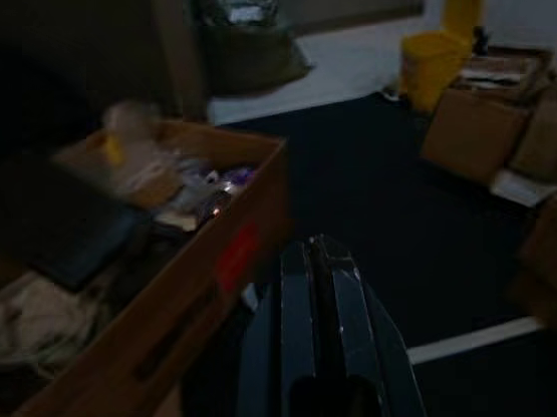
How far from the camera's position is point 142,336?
430mm

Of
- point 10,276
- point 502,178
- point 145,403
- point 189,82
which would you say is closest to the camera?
point 145,403

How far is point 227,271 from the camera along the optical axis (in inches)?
21.75

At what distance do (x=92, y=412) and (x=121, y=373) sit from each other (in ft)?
0.13

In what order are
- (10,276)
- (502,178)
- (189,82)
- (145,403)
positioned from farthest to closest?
(502,178) > (189,82) > (10,276) > (145,403)

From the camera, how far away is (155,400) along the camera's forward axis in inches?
18.98

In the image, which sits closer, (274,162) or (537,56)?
(274,162)

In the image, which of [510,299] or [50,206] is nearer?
[50,206]

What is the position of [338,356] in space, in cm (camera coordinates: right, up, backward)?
(1.0, -2.5, -6.9)

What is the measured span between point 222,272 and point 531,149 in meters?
1.00

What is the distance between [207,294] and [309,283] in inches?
18.08

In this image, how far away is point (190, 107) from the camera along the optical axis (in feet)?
2.90

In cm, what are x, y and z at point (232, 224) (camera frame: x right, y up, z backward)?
(-5.9, -1.9, -53.1)

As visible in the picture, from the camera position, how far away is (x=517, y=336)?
3.062 ft

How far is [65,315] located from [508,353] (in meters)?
0.88

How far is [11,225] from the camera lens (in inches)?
20.46

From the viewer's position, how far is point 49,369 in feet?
1.76

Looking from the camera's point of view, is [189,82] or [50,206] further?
[189,82]

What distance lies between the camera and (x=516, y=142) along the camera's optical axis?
1.17 meters

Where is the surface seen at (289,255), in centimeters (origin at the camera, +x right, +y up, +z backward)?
(0.2, -1.0, -9.1)

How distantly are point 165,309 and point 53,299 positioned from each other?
0.23 metres

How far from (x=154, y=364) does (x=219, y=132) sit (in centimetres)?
36.6

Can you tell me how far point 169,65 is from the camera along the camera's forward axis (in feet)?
2.70
